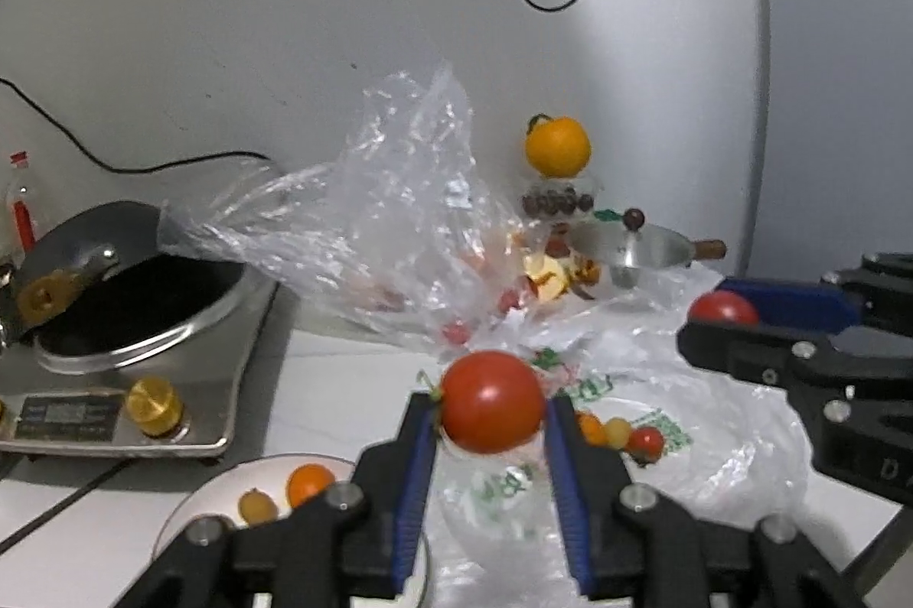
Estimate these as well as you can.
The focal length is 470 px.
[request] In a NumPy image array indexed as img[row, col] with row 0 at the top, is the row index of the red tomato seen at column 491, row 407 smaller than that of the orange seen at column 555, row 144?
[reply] No
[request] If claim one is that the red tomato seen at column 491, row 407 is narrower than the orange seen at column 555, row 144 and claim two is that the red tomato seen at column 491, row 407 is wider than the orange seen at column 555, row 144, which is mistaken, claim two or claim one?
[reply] Claim two
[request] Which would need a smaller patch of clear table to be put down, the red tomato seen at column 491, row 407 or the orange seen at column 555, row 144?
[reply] The red tomato
